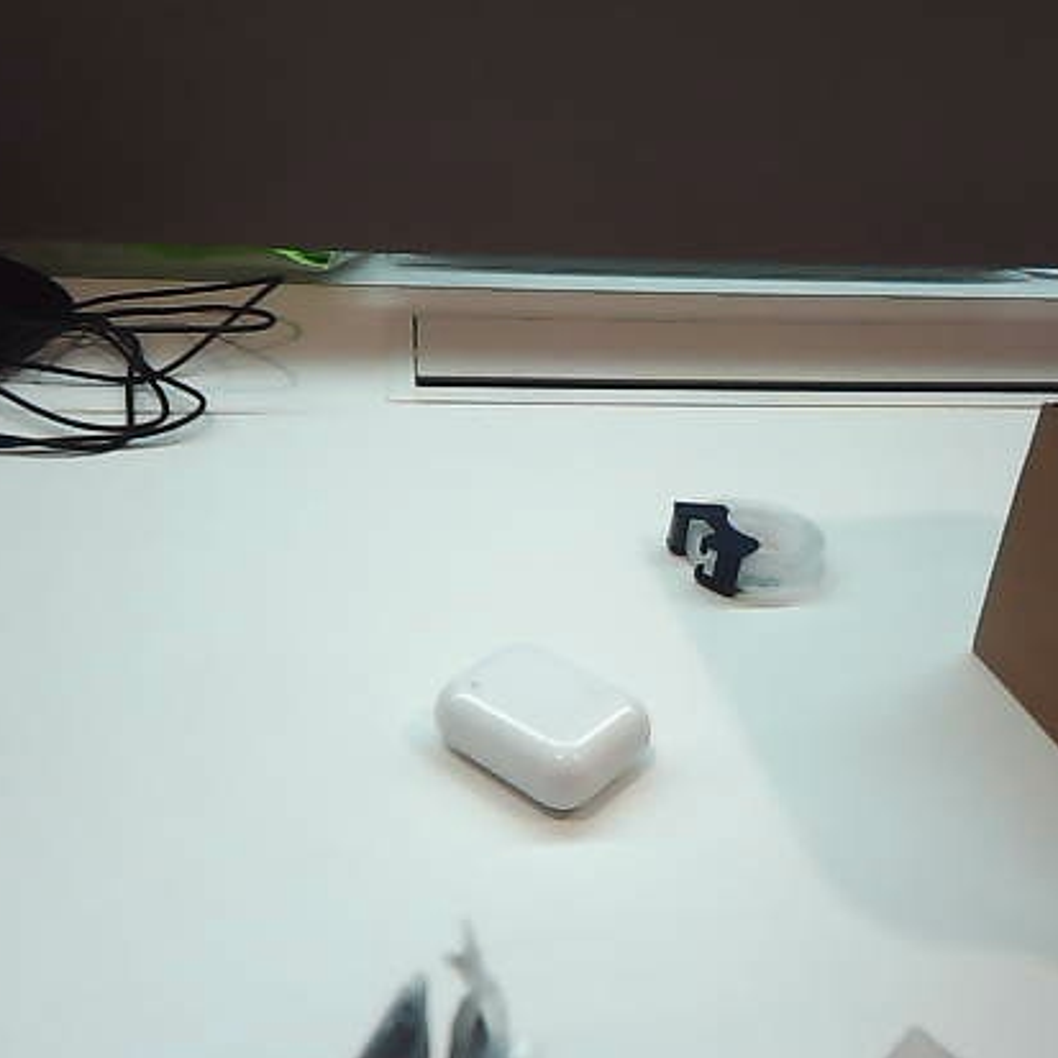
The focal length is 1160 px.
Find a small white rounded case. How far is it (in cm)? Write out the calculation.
Position in the image: (546, 728)
Edges: (463, 672), (628, 780)
Apparent size = √((628 − 463)² + (780 − 672)²) = 197 px
True size ≈ 5.5 cm
Depth = focal length × true size ÷ apparent size = 1160 × 5.5 ÷ 197 = 32.4 cm
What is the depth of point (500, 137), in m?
0.64
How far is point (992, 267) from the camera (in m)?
0.70
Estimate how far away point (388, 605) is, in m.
0.39
